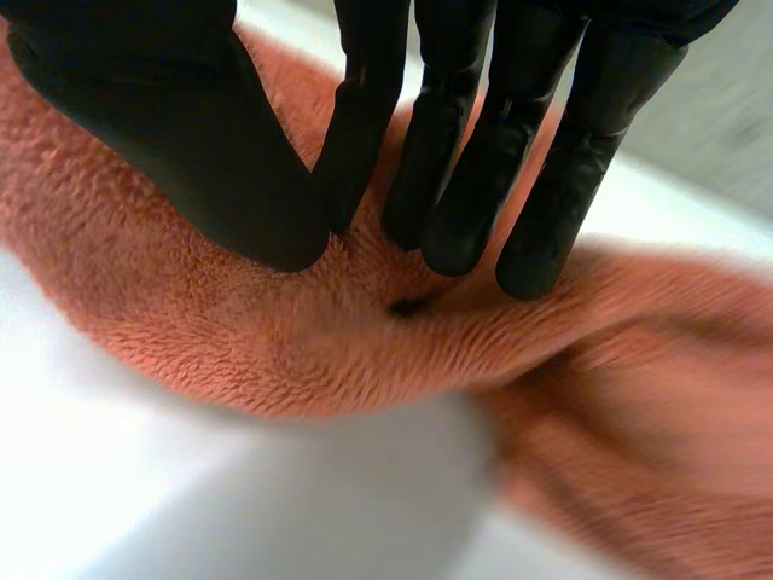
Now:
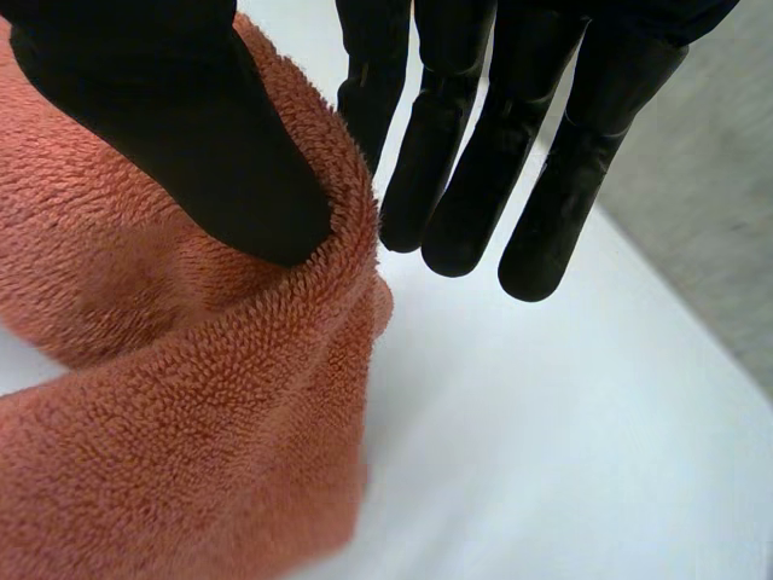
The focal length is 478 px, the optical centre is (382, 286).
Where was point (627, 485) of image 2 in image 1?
out of view
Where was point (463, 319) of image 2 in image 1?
out of view
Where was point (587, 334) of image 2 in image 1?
out of view
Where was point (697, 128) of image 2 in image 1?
out of view
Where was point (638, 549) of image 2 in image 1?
out of view
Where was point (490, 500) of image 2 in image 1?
out of view
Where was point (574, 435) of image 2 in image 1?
out of view
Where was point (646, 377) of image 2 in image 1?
out of view
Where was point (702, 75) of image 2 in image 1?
out of view
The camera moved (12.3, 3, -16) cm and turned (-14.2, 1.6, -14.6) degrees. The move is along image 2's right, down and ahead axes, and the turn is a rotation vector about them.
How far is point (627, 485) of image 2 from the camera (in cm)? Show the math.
Match in image 1: out of view, so can't triangulate
Estimated depth ≈ 39.0 cm
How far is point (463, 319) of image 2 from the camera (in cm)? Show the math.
Match in image 1: out of view, so can't triangulate
Estimated depth ≈ 39.8 cm
